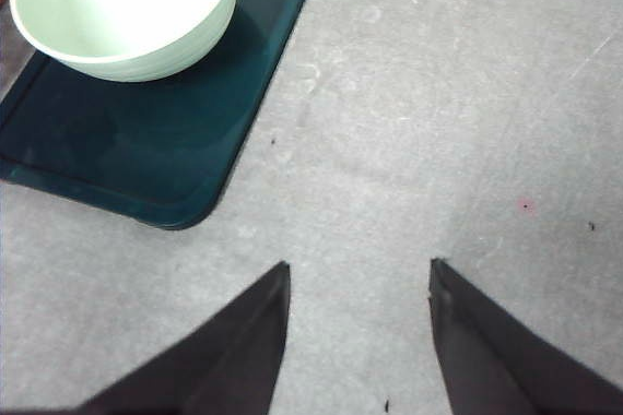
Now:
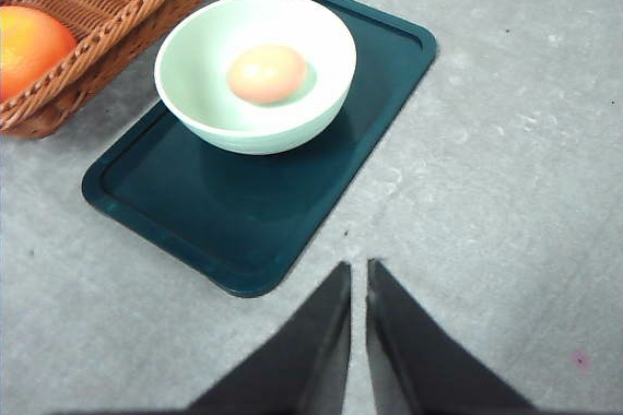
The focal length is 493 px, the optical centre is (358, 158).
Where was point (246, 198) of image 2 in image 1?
[158, 130]
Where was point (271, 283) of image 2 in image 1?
[205, 208]
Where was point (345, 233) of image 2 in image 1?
[272, 141]
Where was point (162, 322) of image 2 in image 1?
[100, 274]
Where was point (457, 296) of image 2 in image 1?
[397, 175]
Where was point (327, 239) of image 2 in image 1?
[254, 152]
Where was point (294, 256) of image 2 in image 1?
[222, 176]
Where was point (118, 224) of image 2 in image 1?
[27, 189]
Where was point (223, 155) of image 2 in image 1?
[122, 91]
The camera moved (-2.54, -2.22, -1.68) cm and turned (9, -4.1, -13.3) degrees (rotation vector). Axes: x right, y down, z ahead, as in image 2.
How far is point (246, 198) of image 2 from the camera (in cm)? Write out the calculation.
Match in image 1: (158, 130)
Lens distortion: small
Corrected for the turn = (158, 130) rotated by (-9, 4.1, 13.3) degrees = (201, 167)
Disparity in x = 201 - 246 = -45 px
Pixels from centre = 201 - 358 = -157 px
Depth = (focal length * move right - pixels from centre * move ahead) / disparity = (493 * (-2.54) - (-157) * (-1.68)) / (-45) = (-1252.22 - 263.76) / (-45) = -1515.98 / (-45) = 33.7 cm
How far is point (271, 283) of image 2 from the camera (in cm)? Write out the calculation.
Match in image 1: (205, 208)
Lens distortion: small
Corrected for the turn = (205, 208) rotated by (-9, 4.1, 13.3) degrees = (223, 253)
Disparity in x = 223 - 271 = -48 px
Pixels from centre = 223 - 358 = -135 px
Depth = (focal length * move right - pixels from centre * move ahead) / disparity = (493 * (-2.54) - (-135) * (-1.68)) / (-48) = (-1252.22 - 226.8) / (-48) = -1479.02 / (-48) = 30.8 cm
